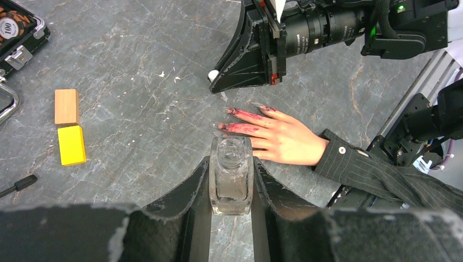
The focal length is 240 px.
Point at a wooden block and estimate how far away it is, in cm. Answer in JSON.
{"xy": [66, 95], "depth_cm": 32.3}
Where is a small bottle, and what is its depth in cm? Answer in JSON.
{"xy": [232, 160], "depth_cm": 11.8}
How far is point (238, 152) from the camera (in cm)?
12.1
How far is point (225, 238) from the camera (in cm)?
34.3
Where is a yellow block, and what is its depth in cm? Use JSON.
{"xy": [70, 134], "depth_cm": 31.1}
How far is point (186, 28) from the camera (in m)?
0.42
